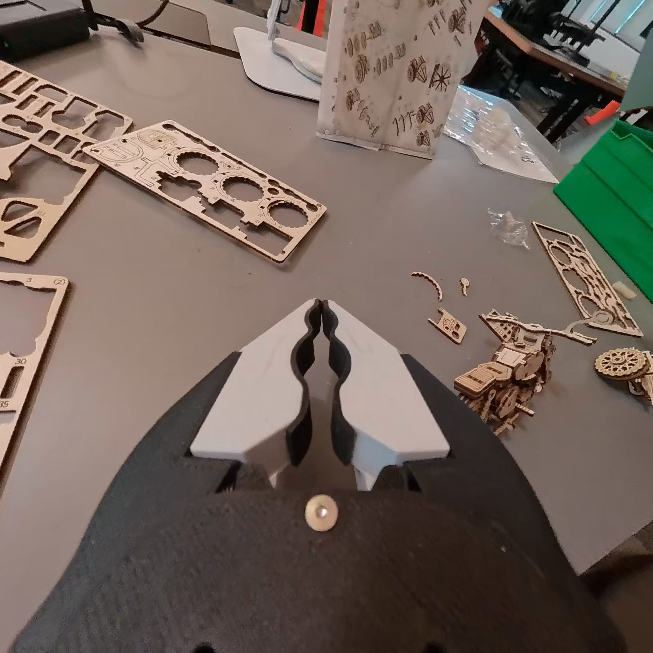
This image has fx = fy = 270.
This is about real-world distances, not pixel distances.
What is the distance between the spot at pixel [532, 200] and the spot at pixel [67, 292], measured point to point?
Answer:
56.2 cm
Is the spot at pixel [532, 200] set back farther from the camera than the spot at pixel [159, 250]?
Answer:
Yes
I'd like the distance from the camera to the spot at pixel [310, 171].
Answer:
28.5 cm
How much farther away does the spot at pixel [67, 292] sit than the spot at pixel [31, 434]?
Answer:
3.3 cm
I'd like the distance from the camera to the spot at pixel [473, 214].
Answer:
34.5 cm
